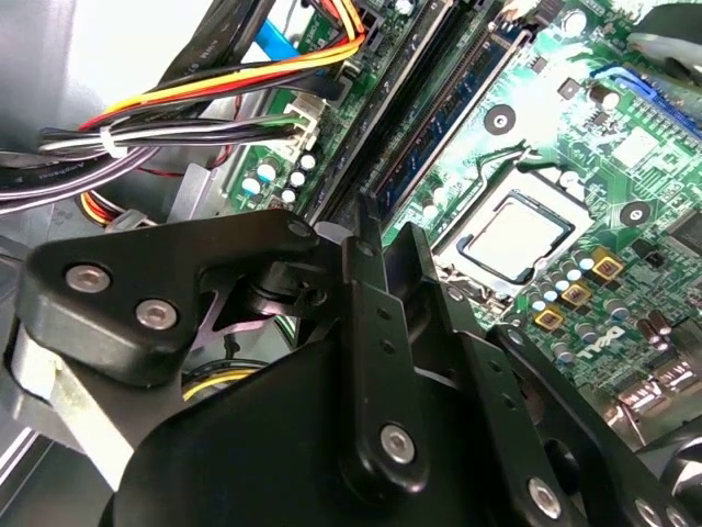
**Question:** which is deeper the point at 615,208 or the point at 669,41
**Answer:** The point at 615,208

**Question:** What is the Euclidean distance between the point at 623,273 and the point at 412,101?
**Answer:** 5 inches

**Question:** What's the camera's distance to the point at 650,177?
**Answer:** 7 inches

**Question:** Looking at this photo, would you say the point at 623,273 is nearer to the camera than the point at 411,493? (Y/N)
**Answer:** N

